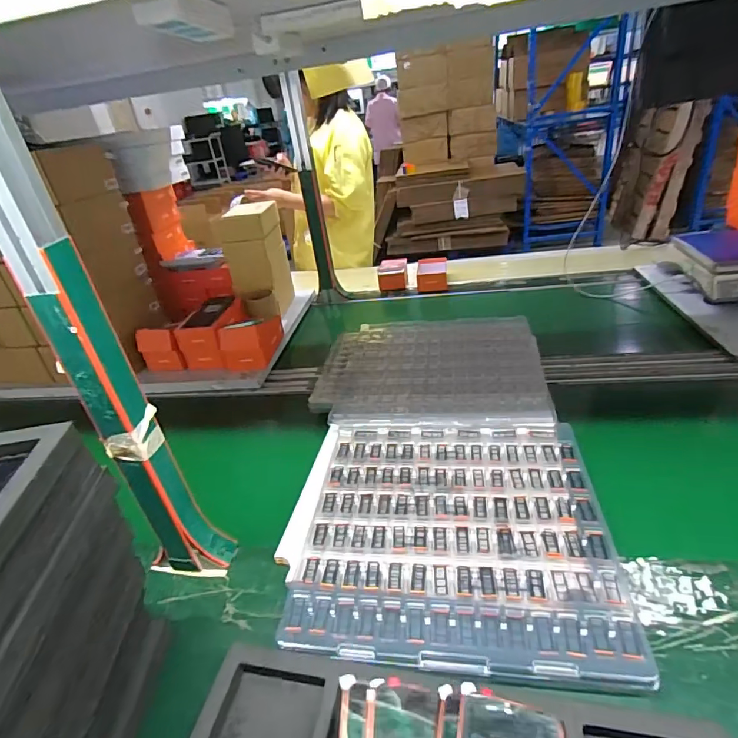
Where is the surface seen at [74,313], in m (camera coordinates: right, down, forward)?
(-0.286, -0.054, 0.442)

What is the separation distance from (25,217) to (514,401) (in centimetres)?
73.4

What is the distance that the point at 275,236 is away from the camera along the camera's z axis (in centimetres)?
130.2

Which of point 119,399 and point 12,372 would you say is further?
point 12,372

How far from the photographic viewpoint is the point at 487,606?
0.52 meters

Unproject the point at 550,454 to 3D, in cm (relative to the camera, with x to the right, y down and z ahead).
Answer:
(28.8, 13.6, 72.0)

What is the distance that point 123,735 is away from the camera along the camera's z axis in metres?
0.47

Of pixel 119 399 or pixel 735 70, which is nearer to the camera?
pixel 119 399

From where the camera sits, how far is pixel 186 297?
134.2 centimetres

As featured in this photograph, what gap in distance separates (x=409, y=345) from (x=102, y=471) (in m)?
0.70

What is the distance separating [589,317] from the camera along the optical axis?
4.600 ft

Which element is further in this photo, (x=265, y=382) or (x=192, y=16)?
(x=265, y=382)

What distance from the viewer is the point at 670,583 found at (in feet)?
1.79

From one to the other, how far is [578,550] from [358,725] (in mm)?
339

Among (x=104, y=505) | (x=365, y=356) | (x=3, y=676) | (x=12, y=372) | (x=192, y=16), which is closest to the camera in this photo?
(x=3, y=676)

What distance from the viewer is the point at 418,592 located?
54.7cm

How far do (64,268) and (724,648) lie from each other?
0.78 metres

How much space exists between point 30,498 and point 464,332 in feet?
2.89

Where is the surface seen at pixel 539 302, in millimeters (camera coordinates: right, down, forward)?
(549, -213, 1461)

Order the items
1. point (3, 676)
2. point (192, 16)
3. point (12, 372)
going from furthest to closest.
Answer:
point (12, 372) > point (192, 16) > point (3, 676)

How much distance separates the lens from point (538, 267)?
65.96 inches

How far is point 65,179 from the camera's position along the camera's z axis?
3.271ft

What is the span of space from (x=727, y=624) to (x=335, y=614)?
1.433ft
